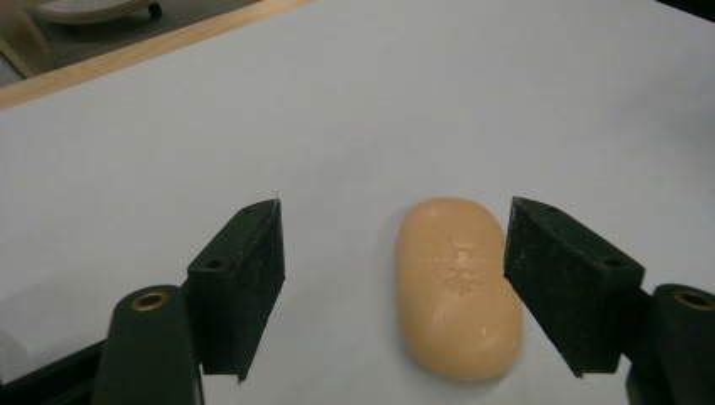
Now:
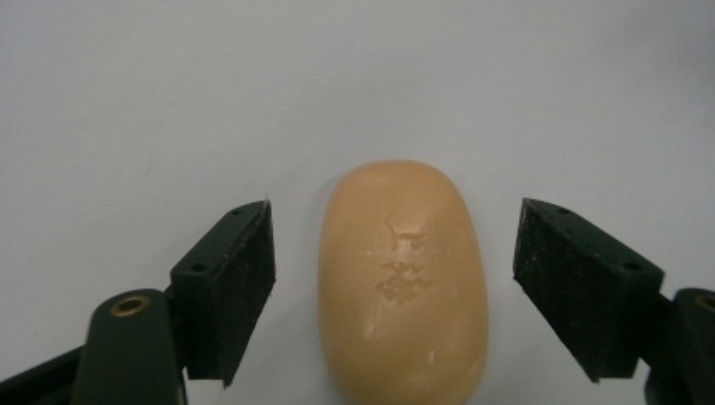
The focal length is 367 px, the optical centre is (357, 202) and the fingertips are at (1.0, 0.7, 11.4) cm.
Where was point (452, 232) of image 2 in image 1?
[495, 248]
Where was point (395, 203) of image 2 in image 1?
[454, 226]
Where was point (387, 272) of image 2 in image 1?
[450, 273]
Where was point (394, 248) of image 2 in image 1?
[455, 257]
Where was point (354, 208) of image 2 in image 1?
[424, 228]
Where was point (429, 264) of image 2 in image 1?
[480, 269]
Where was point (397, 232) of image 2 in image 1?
[456, 246]
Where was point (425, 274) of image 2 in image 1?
[478, 276]
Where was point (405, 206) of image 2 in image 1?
[461, 229]
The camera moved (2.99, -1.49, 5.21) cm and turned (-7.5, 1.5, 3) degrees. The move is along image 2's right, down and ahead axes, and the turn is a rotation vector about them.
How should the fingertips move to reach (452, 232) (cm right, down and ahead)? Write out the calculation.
Match in image 1: (495, 248)
Lens distortion: small
Corrected for the turn = (495, 248) rotated by (7.5, -1.5, -3) degrees = (484, 193)
Shift in y = 193 - 232 = -39 px
Pixels from centre = 193 - 202 = -9 px
Depth = (focal length × move down - pixels from centre × move ahead) / shift = (367 × (-1.49) - (-9) × 5.21) / (-39) = (-546.83 - (-46.89)) / (-39) = -499.94 / (-39) = 12.8 cm
Right of the camera = (x - centre x) × depth / focal length = (452 - 357) × 12.8 / 367 = 3.3 cm
Down from the camera = (y - centre y) × depth / focal length = (232 - 202) × 12.8 / 367 = 1.0 cm
From the fingertips = (right, down, depth) - fingertips = (3.3, 1.0, 12.8) - (1.0, 0.7, 11.4) = (2.3, 0.3, 1.4) cm
Between the fingers? maybe
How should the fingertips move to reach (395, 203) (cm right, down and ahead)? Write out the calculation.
Match in image 1: (454, 226)
Lens distortion: small
Corrected for the turn = (454, 226) rotated by (7.5, -1.5, -3) degrees = (444, 173)
Shift in x = 444 - 395 = 49 px
Pixels from centre = 444 - 357 = 87 px
Depth = (focal length × move right - pixels from centre × move ahead) / shift = (367 × 2.99 - 87 × 5.21) / 49 = (1097.33 - 453.27) / 49 = 644.06 / 49 = 13.1 cm
Right of the camera = (x - centre x) × depth / focal length = (395 - 357) × 13.1 / 367 = 1.4 cm
Down from the camera = (y - centre y) × depth / focal length = (203 - 202) × 13.1 / 367 = 0.0 cm
From the fingertips = (right, down, depth) - fingertips = (1.4, 0.0, 13.1) - (1.0, 0.7, 11.4) = (0.4, -0.7, 1.7) cm
Between the fingers? no
